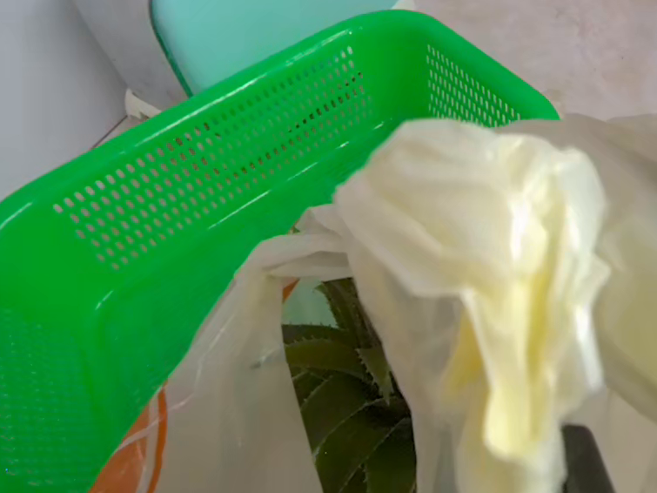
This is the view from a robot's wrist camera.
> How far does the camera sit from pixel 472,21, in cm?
64 centimetres.
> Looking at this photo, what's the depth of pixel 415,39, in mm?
501 millimetres.
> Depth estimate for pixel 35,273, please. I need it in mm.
512 millimetres.
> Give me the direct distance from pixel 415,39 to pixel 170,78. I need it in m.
0.21 metres.
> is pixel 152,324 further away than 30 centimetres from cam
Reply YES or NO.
YES.
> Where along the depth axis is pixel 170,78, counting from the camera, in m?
0.55 metres.
